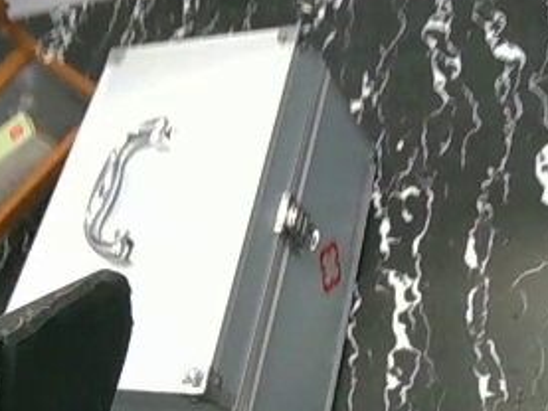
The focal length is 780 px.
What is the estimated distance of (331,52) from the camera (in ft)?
2.371

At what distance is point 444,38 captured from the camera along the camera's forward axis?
0.671 meters

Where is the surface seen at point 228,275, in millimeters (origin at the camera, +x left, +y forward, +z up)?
(24, 441, -39)

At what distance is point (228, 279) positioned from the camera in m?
0.439

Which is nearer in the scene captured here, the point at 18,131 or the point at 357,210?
the point at 357,210

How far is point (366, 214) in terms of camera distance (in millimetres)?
615

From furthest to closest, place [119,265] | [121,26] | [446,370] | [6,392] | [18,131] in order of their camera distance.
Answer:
1. [121,26]
2. [18,131]
3. [446,370]
4. [119,265]
5. [6,392]

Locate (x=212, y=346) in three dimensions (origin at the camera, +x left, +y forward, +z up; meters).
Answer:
(0.031, 0.422, -0.075)

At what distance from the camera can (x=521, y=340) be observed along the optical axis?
0.508 m

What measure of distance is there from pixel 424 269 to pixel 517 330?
0.086 m

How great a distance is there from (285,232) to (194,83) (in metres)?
0.123

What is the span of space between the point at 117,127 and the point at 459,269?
25.8 cm

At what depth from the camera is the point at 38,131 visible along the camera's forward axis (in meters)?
0.758

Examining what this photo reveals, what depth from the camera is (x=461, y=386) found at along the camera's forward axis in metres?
0.512

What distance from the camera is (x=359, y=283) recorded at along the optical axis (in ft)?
1.928

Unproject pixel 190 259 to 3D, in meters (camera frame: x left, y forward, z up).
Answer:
(0.046, 0.457, -0.031)

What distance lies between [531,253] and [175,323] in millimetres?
256

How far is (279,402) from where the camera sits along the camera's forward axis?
47.7cm

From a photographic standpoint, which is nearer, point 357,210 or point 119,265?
point 119,265

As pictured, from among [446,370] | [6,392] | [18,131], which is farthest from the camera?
[18,131]

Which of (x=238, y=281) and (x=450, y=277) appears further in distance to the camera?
(x=450, y=277)

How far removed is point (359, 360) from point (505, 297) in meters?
0.114

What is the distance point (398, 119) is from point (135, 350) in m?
0.312
